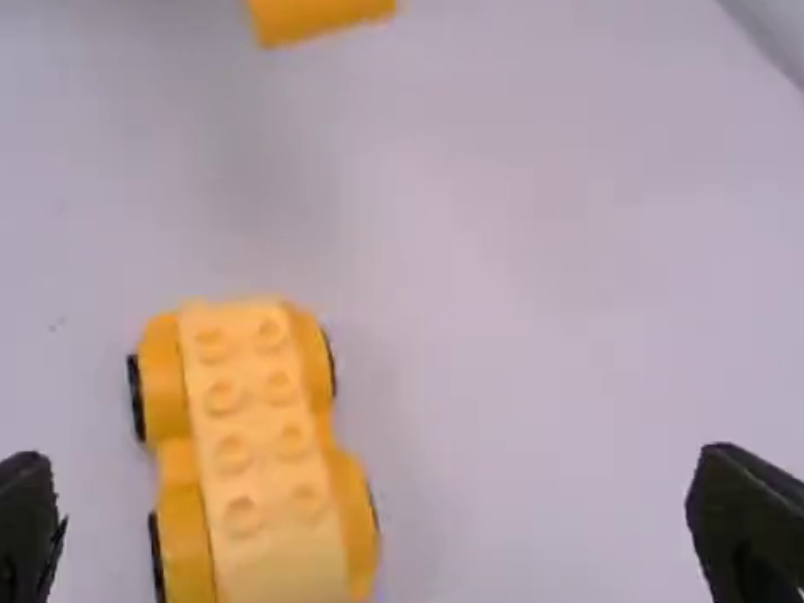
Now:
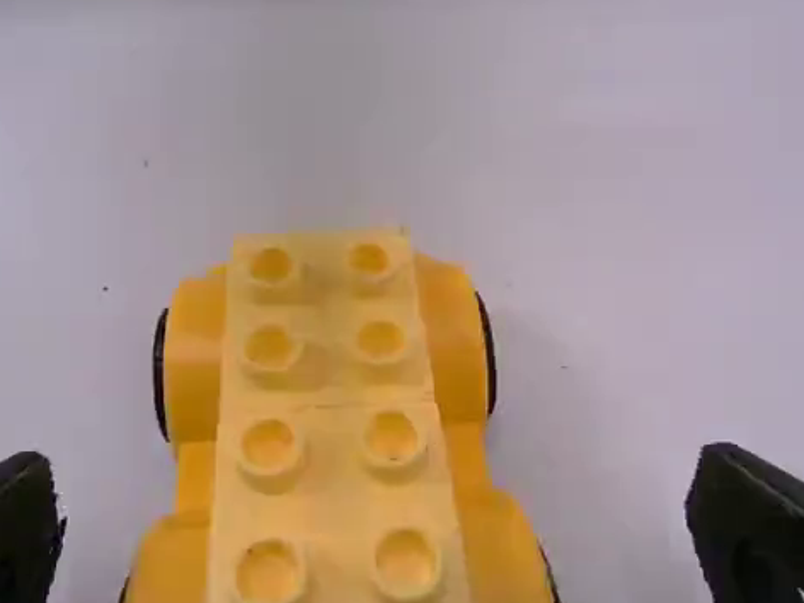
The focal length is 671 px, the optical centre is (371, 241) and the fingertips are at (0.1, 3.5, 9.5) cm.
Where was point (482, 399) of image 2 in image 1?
[329, 394]
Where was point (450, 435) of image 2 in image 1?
[316, 425]
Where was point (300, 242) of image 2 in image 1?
[226, 321]
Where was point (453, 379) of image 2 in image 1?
[315, 392]
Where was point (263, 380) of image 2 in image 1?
[220, 414]
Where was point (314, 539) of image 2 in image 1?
[260, 495]
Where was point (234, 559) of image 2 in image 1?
[222, 509]
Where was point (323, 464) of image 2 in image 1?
[259, 458]
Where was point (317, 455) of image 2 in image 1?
[255, 454]
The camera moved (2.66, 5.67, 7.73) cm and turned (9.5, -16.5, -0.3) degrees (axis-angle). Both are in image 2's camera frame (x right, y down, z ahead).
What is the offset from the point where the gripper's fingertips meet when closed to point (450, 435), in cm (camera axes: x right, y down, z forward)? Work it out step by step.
In image 1: (316, 425)
Lens distortion: small
With the camera's turn undone = (316, 425) rotated by (-9.5, 16.5, 0.3) degrees = (513, 557)
Parallax in y = 557 - 435 = 122 px
Pixels from centre = 557 - 241 = 316 px
Depth = (focal length · move down - pixels from centre · move ahead) / parallax = (671 · 5.67 - 316 · 7.73) / 122 = (3804.57 - 2442.68) / 122 = 1361.89 / 122 = 11.2 cm
Right of the camera = (x - centre x) · depth / focal length = (450 - 371) · 11.2 / 671 = 1.3 cm
Down from the camera = (y - centre y) · depth / focal length = (435 - 241) · 11.2 / 671 = 3.2 cm
Offset = (right, down, depth) - fingertips = (1.3, 3.2, 11.2) - (0.1, 3.5, 9.5) = (1.2, -0.3, 1.7) cm
Between the fingers? no
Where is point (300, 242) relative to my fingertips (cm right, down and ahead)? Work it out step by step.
In image 1: (226, 321)
Lens distortion: small
With the camera's turn undone = (226, 321) rotated by (-9.5, 16.5, 0.3) degrees = (420, 435)
Parallax in y = 435 - 242 = 193 px
Pixels from centre = 435 - 241 = 194 px
Depth = (focal length · move down - pixels from centre · move ahead) / parallax = (671 · 5.67 - 194 · 7.73) / 193 = (3804.57 - 1499.62) / 193 = 2304.95 / 193 = 11.9 cm
Right of the camera = (x - centre x) · depth / focal length = (300 - 371) · 11.9 / 671 = -1.3 cm
Down from the camera = (y - centre y) · depth / focal length = (242 - 241) · 11.9 / 671 = 0.0 cm
Offset = (right, down, depth) - fingertips = (-1.3, 0.0, 11.9) - (0.1, 3.5, 9.5) = (-1.4, -3.5, 2.4) cm
Between the fingers? no
